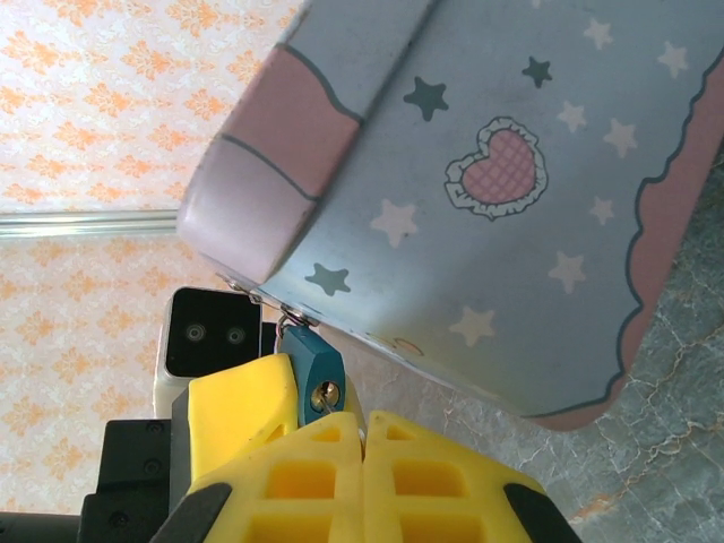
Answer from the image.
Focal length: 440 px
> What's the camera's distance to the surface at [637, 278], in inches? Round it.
3 inches
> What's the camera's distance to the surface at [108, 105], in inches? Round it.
24 inches
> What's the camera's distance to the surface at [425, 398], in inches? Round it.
13 inches
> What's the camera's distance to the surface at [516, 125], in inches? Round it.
3 inches
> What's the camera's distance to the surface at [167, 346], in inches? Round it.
7 inches
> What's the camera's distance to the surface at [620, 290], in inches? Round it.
3 inches
